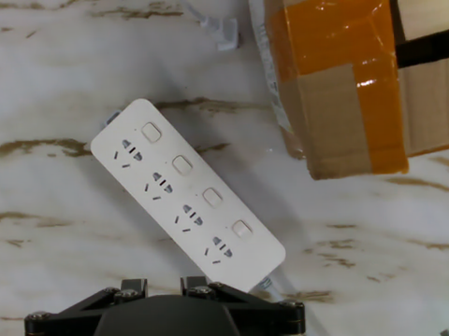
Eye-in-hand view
1. Looking at the socket seen at (x=166, y=176), how wide is it?
Width-wise, the socket seen at (x=166, y=176) comes in at 7.1 cm.
2. From end to end, how long is the socket seen at (x=166, y=176)?
The physical length of the socket seen at (x=166, y=176) comes to roughly 20.9 cm.
